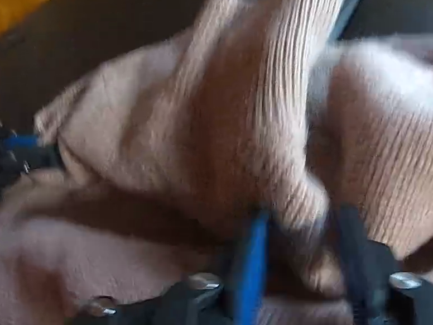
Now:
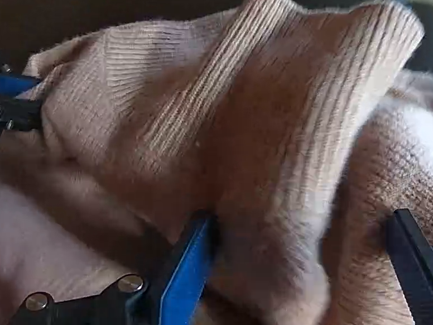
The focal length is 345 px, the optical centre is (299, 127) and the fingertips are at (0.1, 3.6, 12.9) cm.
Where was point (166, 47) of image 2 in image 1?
[152, 64]
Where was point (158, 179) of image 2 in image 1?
[163, 162]
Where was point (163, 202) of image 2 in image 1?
[171, 178]
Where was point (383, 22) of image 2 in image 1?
out of view
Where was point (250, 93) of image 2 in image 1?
[221, 69]
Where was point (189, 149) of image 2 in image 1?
[183, 130]
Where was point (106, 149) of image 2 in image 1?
[117, 151]
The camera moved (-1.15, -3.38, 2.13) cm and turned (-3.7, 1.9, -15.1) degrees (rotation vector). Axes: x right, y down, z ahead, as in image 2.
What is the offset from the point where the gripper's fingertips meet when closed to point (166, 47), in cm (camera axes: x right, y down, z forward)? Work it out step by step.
In image 1: (152, 64)
Lens distortion: too large to triangulate
Depth by eye: about 16.7 cm
Right of the camera: about -6.9 cm
Down from the camera: about -4.2 cm
From the fingertips = (right, down, depth) - fingertips = (-6.9, -4.2, 16.7) - (0.1, 3.6, 12.9) = (-7.0, -7.8, 3.8) cm
Between the fingers? no
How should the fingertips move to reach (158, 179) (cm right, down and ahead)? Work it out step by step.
In image 1: (163, 162)
Lens distortion: noticeable, but triangulation still works here
Without the rotation = (163, 162) rotated by (3.7, -1.9, 15.1) degrees = (148, 102)
Shift in y = 102 - 179 = -77 px
Pixels from centre = 102 - 127 = -25 px
Depth = (focal length * move down - pixels from centre * move ahead) / shift = (345 * (-3.38) - (-25) * 2.13) / (-77) = (-1166.1 - (-53.25)) / (-77) = -1112.85 / (-77) = 14.5 cm
Right of the camera: about -6.4 cm
Down from the camera: about 2.3 cm
From the fingertips = (right, down, depth) - fingertips = (-6.4, 2.3, 14.5) - (0.1, 3.6, 12.9) = (-6.5, -1.3, 1.6) cm
Between the fingers? no
